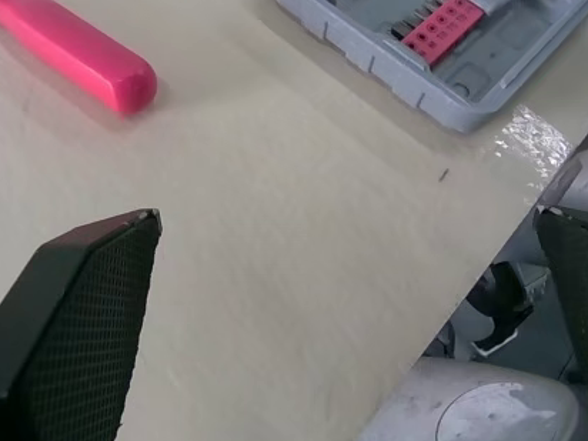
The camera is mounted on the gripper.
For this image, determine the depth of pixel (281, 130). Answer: It's about 22.1 cm away.
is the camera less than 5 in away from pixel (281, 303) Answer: no
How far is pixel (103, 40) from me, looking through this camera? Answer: Around 20.9 cm.
